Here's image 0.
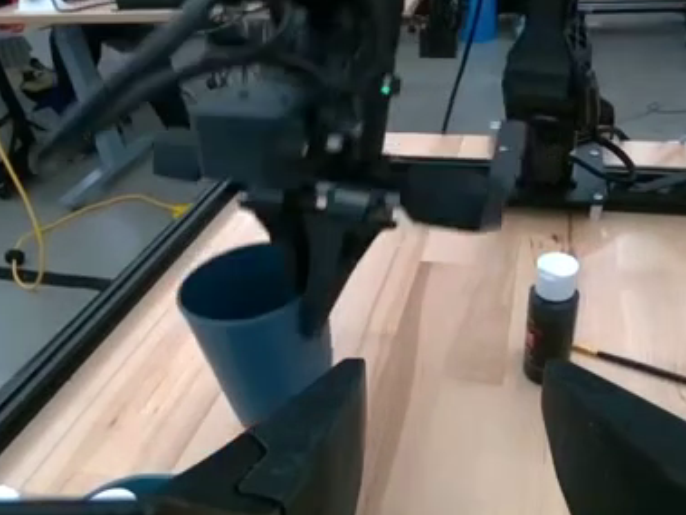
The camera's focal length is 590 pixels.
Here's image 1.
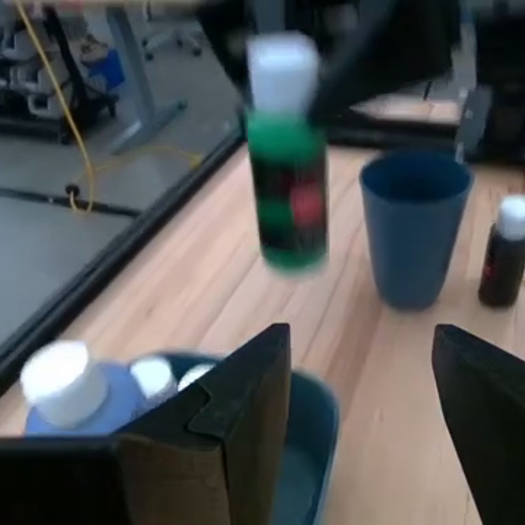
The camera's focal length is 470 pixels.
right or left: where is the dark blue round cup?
right
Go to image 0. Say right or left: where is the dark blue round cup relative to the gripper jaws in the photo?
left
